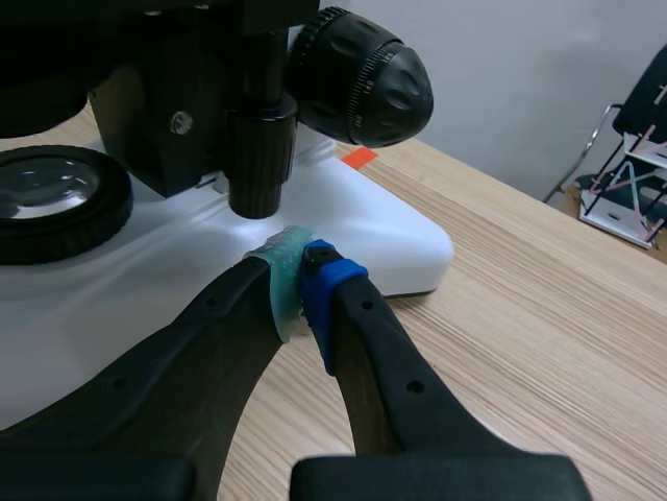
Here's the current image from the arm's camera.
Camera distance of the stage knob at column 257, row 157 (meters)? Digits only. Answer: 0.149
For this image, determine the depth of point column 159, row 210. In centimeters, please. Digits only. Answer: 18.3
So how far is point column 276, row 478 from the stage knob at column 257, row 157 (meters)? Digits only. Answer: 0.139
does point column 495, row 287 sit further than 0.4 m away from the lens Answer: No.
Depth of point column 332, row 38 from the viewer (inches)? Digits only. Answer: 6.6
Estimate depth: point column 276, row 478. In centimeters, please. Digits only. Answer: 18.0
